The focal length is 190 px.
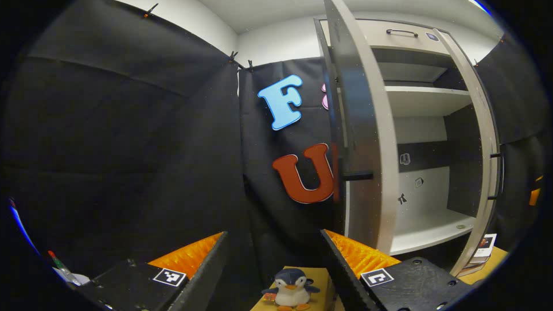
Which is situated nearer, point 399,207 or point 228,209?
point 399,207

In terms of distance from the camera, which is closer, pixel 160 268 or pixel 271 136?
pixel 160 268

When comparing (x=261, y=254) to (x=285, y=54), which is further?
(x=285, y=54)

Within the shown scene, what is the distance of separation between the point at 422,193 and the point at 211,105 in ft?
3.283

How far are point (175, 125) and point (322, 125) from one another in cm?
73.6

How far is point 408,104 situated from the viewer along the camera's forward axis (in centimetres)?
40.9

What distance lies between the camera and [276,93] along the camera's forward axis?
1022 millimetres

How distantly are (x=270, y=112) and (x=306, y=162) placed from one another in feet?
1.242

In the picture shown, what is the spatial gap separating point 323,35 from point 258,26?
167.3 centimetres

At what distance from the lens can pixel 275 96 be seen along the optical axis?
3.357 ft

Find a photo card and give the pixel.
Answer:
(486,245)

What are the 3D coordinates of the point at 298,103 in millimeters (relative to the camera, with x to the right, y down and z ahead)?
(123, -331, 1003)

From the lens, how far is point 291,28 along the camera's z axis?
1.389m

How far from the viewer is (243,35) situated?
5.055ft

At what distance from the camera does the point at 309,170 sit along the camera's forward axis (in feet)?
3.293

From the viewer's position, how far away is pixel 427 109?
436 millimetres

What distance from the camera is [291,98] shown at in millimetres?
1009

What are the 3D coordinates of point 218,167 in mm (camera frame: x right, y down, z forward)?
(-275, 63, 847)

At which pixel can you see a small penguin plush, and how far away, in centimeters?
[291,290], 48.9 centimeters
